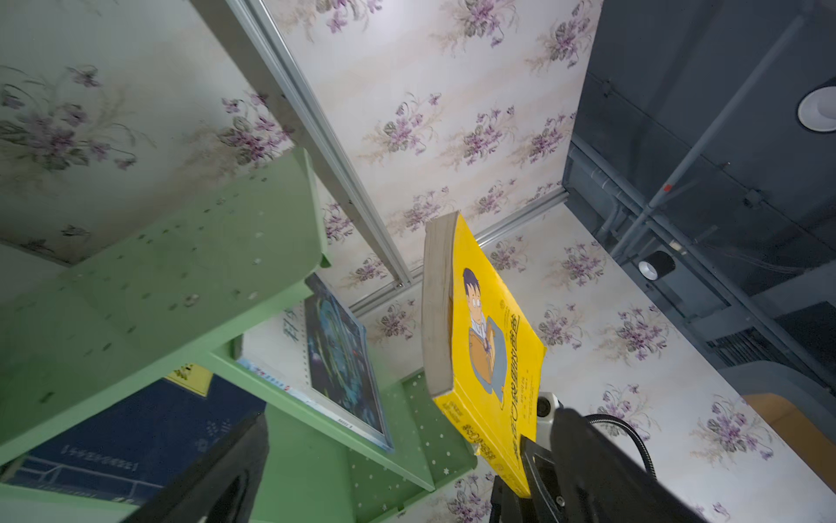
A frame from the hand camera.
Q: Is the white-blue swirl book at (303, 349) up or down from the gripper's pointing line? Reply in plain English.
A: Go down.
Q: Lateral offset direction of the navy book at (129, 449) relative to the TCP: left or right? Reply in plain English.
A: Left, judging by the image.
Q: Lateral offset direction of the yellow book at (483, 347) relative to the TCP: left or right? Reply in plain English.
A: Right, judging by the image.
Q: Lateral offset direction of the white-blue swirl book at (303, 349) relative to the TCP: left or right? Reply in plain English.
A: Left, judging by the image.
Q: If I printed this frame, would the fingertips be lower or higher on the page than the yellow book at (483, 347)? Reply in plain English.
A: In the frame, the fingertips appear lower than the yellow book at (483, 347).
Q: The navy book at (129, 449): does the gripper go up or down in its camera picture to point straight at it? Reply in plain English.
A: The answer is down.
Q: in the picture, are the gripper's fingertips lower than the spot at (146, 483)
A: No.
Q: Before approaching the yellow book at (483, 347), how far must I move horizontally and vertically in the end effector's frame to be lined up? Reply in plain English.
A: The gripper should go 5.7 cm right and 7.2 cm down.
